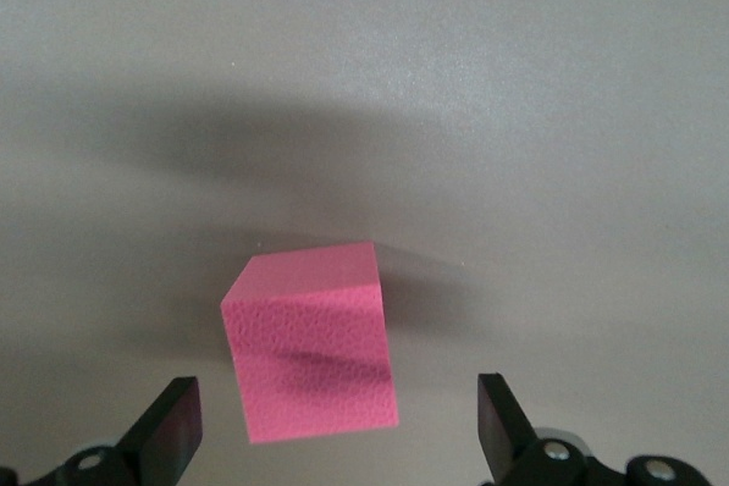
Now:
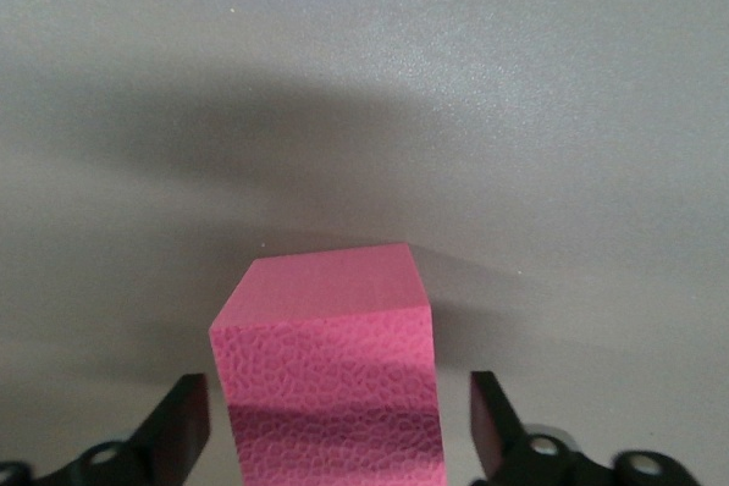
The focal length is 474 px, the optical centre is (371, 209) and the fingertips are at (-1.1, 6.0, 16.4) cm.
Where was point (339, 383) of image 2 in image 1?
[315, 342]
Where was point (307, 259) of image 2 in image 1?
[293, 254]
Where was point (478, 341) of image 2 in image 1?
[431, 318]
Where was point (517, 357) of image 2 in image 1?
[464, 331]
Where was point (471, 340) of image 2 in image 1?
[426, 317]
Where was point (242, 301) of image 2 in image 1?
[244, 283]
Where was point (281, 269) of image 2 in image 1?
[273, 260]
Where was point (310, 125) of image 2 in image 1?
[298, 138]
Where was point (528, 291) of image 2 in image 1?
[470, 278]
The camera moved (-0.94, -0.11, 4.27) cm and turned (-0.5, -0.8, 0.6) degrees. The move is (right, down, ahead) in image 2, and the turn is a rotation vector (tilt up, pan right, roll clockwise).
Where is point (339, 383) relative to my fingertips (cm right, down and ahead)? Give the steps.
Same point in image 1: (315, 342)
Lens distortion: small
Without the rotation = (315, 342) rotated by (0.5, 0.8, -0.6) degrees = (323, 338)
Parallax in y = 338 - 383 = -45 px
Pixels from centre = 338 - 209 = 129 px
Depth = (focal length * move down - pixels from centre * move ahead) / parallax = (474 * (-0.11) - 129 * 4.27) / (-45) = (-52.14 - 550.83) / (-45) = -602.97 / (-45) = 13.4 cm
Right of the camera = (x - centre x) * depth / focal length = (339 - 371) * 13.4 / 474 = -0.9 cm
Down from the camera = (y - centre y) * depth / focal length = (383 - 209) * 13.4 / 474 = 4.9 cm
From the fingertips = (right, down, depth) - fingertips = (-0.9, 4.9, 13.4) - (-1.1, 6.0, 16.4) = (0.2, -1.1, -3.0) cm
Would closing now pinch that exact spot? maybe
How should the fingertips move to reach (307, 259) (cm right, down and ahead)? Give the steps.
Same point in image 1: (293, 254)
Lens distortion: small
Without the rotation = (293, 254) rotated by (0.5, 0.8, -0.6) degrees = (300, 251)
Parallax in y = 251 - 259 = -8 px, too small to triangulate
Depth by eye ≈ 17.4 cm
Right of the camera = (x - centre x) * depth / focal length = (307 - 371) * 17.4 / 474 = -2.3 cm
Down from the camera = (y - centre y) * depth / focal length = (259 - 209) * 17.4 / 474 = 1.8 cm
From the fingertips = (right, down, depth) - fingertips = (-2.3, 1.8, 17.4) - (-1.1, 6.0, 16.4) = (-1.2, -4.2, 1.0) cm
Would closing now pinch that exact spot? no
